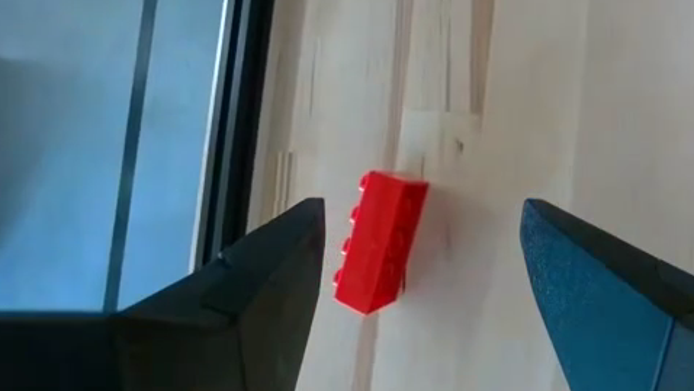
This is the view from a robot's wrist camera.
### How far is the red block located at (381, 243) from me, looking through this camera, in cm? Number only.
21.4

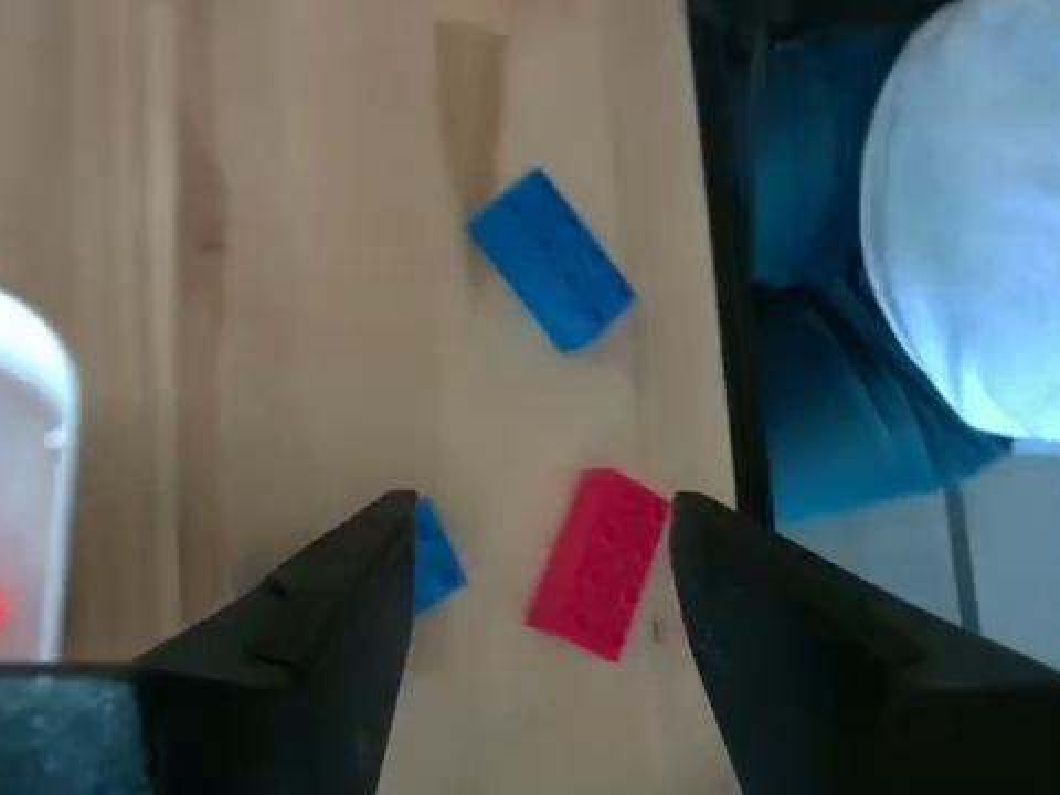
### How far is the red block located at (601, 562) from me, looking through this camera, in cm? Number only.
26.7

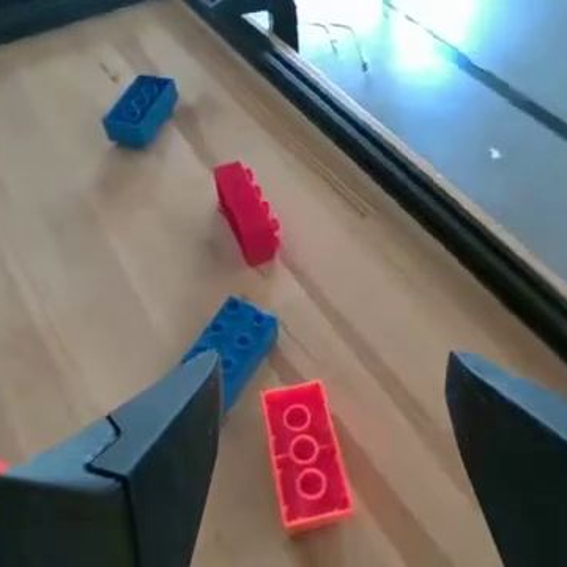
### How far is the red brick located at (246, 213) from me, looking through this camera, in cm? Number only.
32.2

